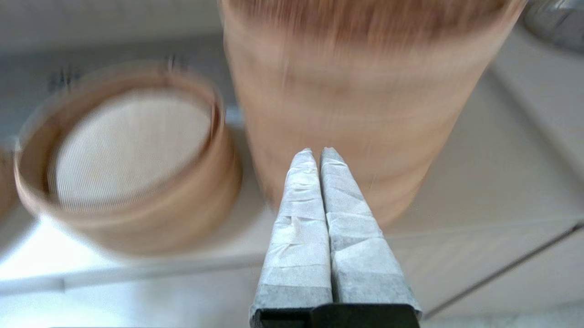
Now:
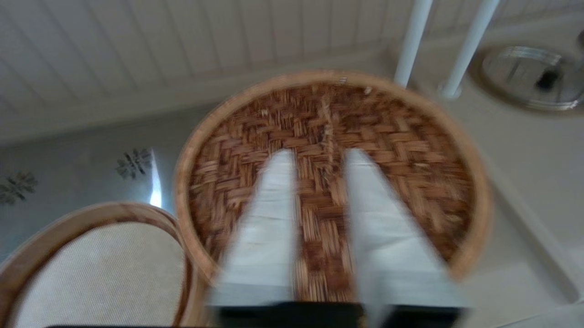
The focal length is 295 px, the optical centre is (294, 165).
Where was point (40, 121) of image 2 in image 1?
[90, 23]
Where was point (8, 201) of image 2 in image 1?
[57, 84]
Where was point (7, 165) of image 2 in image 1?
[59, 56]
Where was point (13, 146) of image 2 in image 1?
[65, 43]
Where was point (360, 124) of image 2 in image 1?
out of view
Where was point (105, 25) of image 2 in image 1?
out of view
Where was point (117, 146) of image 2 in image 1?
[157, 50]
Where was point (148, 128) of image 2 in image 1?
[188, 38]
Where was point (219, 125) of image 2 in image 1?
out of view
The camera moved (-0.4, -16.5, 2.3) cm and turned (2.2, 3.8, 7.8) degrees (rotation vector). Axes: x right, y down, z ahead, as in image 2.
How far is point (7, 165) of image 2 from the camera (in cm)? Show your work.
Match in image 1: (59, 56)
Lens distortion: small
With the camera's turn undone = (59, 56) rotated by (-2.2, -3.8, -7.8) degrees = (15, 98)
Shift in y = 98 - 165 = -67 px
Pixels from centre = 98 - 165 = -67 px
Depth = (focal length * move down - pixels from centre * move ahead) / shift = (295 * (-16.5) - (-67) * 2.3) / (-67) = (-4867.5 - (-154.1)) / (-67) = -4713.4 / (-67) = 70.3 cm
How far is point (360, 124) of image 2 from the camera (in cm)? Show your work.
Match in image 1: out of view, so can't triangulate
Depth by eye ~ 29.3 cm
